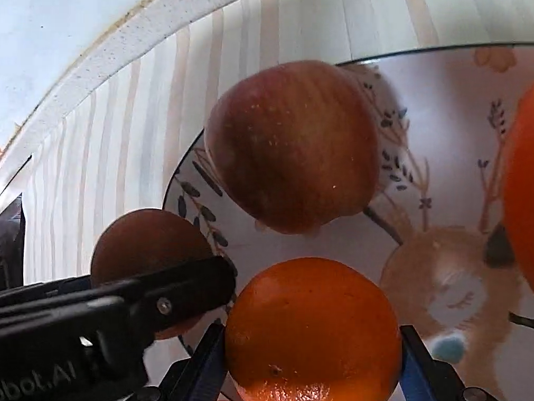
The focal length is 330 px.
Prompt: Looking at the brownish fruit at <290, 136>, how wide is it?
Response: Somewhere near 5.8 cm.

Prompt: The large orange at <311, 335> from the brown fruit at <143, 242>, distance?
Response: Around 6.7 cm.

